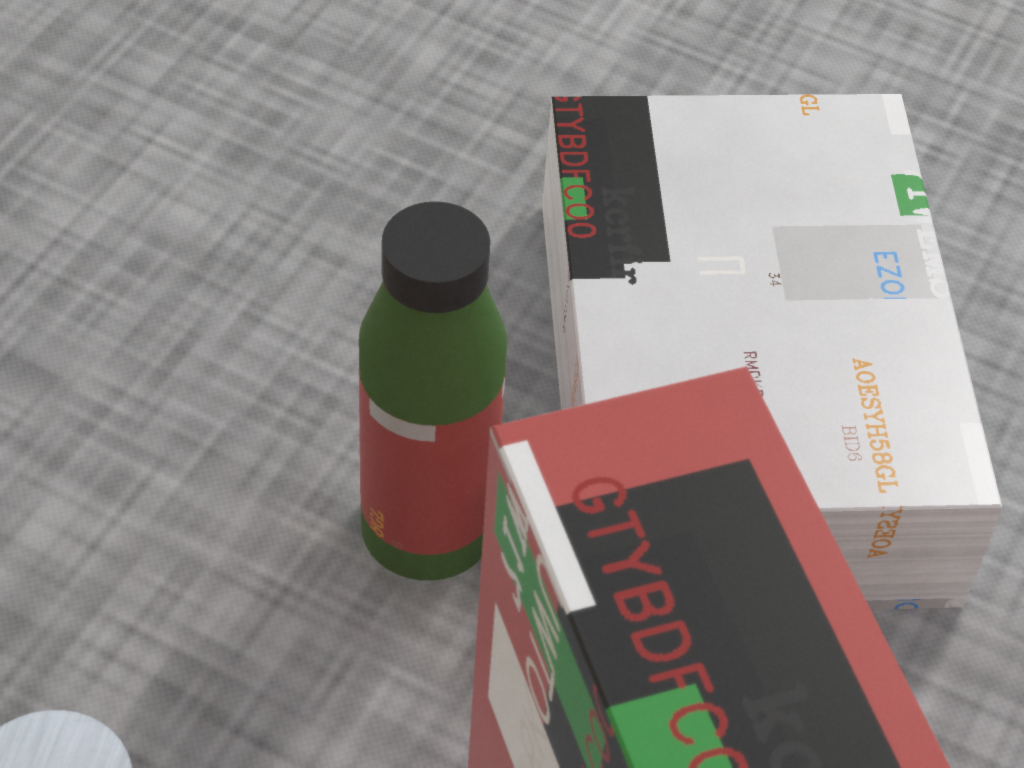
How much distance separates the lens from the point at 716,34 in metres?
0.854

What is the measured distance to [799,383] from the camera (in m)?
0.672

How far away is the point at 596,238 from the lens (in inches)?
27.78

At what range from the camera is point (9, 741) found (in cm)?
38.7

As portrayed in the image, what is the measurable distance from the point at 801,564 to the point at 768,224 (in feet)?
0.943

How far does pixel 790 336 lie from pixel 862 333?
2.3 cm

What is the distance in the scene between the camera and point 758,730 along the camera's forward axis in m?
0.417

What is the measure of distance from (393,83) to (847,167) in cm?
19.1

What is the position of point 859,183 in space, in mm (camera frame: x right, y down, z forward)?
(117, -68, 727)

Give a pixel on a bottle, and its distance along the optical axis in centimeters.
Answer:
(429,393), 61.2 centimeters

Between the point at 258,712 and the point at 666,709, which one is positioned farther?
the point at 258,712

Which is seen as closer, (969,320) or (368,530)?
(368,530)

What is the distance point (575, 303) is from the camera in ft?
2.256

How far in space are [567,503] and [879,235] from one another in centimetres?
29.6

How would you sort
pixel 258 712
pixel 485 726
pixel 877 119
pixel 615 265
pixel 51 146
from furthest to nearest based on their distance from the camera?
pixel 51 146 > pixel 877 119 > pixel 615 265 > pixel 258 712 > pixel 485 726

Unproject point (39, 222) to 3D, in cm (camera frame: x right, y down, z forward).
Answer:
(-17.0, -5.8, 77.5)

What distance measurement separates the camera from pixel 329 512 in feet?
2.304

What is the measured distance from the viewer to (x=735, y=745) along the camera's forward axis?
41.4 cm
